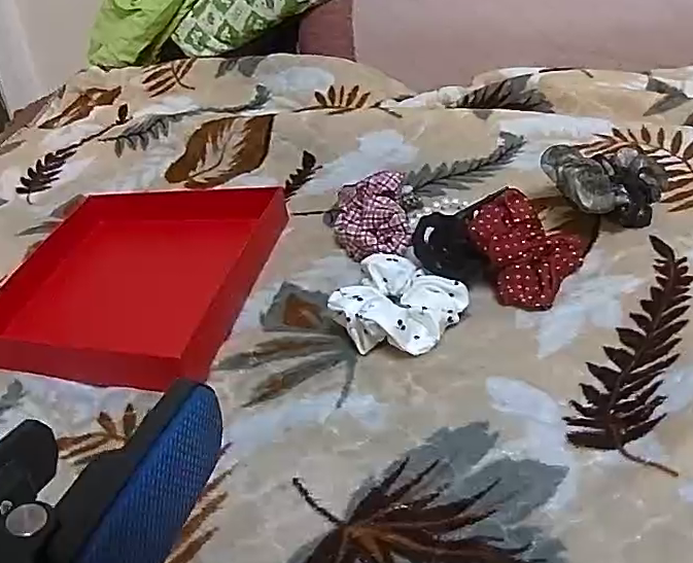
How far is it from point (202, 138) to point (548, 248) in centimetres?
45.7

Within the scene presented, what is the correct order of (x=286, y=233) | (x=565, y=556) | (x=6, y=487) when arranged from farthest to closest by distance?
(x=286, y=233), (x=565, y=556), (x=6, y=487)

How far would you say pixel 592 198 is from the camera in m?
0.47

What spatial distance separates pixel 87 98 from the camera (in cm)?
93.4

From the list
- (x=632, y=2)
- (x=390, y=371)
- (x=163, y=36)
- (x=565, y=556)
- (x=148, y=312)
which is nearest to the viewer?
(x=565, y=556)

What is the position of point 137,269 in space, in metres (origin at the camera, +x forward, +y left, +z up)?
(0.581, 0.200, 0.007)

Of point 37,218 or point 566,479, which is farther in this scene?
point 37,218

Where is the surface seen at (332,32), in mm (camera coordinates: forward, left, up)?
(806, 28, 332)

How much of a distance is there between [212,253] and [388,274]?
7.95 inches

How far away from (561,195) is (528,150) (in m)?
0.09

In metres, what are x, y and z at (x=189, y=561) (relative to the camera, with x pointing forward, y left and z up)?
(0.320, 0.092, -0.154)

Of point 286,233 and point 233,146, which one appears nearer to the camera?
point 286,233

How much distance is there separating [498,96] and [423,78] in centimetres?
11.2

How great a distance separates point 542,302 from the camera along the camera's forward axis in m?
0.44

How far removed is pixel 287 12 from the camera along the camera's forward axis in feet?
2.70

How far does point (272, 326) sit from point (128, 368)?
0.12m

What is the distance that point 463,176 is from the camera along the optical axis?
0.60 meters

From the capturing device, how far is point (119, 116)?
0.88m

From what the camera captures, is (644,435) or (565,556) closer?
(565,556)

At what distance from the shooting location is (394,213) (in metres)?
0.50

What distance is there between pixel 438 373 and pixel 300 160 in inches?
14.82

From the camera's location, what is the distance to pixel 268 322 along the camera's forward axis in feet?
1.60

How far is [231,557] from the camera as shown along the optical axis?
316 mm
